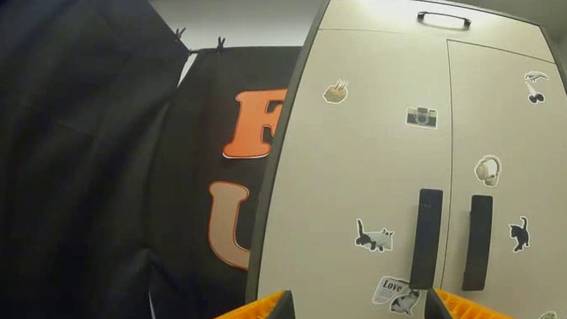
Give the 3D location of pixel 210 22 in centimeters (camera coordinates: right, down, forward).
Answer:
(-60.1, -108.9, 167.8)

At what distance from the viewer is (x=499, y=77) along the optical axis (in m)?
0.341

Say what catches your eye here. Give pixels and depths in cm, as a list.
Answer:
- pale cabinet [364, 191]: 35.5 cm

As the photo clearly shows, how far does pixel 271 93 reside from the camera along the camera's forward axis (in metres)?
1.062

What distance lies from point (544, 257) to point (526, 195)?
0.118 meters

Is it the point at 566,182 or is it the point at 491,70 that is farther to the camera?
the point at 491,70

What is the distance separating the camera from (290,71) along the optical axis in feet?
3.502

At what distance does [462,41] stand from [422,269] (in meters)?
0.475

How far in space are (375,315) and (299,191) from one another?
225 mm

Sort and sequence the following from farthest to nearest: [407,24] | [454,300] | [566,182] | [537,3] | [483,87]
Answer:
1. [537,3]
2. [407,24]
3. [483,87]
4. [566,182]
5. [454,300]

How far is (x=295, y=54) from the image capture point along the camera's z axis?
3.558ft

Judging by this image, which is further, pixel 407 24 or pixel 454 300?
pixel 407 24

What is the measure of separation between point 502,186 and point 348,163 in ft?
0.766

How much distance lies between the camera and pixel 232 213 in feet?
3.208

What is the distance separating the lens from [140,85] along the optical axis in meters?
0.906

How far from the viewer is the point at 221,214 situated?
0.989m

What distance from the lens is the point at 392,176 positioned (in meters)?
0.349

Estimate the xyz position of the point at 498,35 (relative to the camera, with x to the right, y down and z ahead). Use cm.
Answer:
(41.7, -30.5, 36.9)
